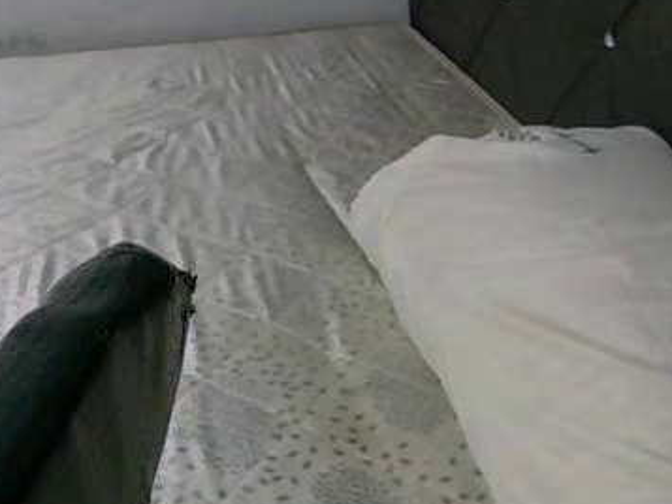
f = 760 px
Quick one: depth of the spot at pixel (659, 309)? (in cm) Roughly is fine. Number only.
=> 49
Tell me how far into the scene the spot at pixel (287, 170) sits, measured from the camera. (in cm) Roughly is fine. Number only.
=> 101
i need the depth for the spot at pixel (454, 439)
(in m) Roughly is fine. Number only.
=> 0.62
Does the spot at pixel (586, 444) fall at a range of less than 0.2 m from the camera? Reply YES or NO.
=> NO.
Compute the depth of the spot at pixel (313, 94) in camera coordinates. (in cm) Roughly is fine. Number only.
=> 122
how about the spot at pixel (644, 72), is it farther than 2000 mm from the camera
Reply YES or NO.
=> NO.
